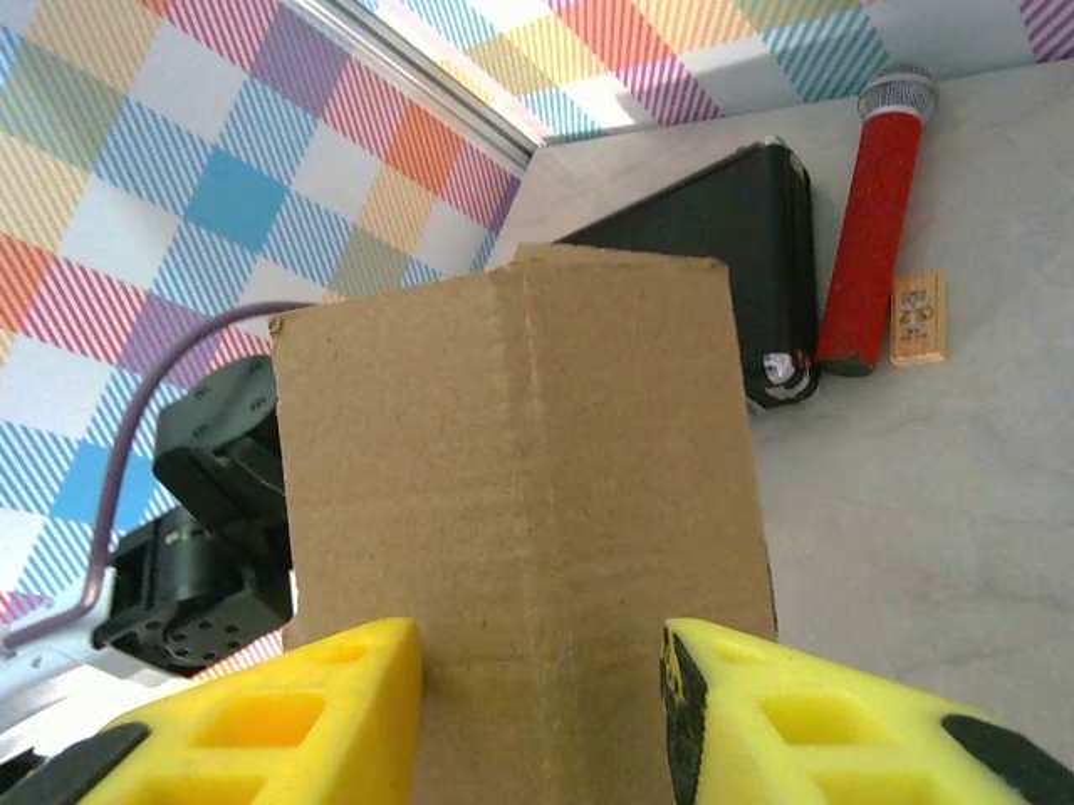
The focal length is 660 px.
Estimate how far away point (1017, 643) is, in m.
0.345
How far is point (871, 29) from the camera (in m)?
0.476
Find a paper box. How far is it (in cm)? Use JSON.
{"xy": [521, 453], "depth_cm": 10.2}
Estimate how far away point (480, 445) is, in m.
0.104
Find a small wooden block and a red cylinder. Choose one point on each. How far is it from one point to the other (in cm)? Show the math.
Small wooden block: at (918, 297), depth: about 42.9 cm
Red cylinder: at (860, 294), depth: about 43.8 cm
Difference in the image plane: about 3.5 cm
Depth difference = 43.8 - 42.9 = 0.9 cm
Straight-line distance = sqrt(difference in the image plane^2 + depth difference^2) = sqrt(3.5^2 + 0.9^2) = 3.6 cm
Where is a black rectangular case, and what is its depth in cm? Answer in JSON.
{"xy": [740, 213], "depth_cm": 49.4}
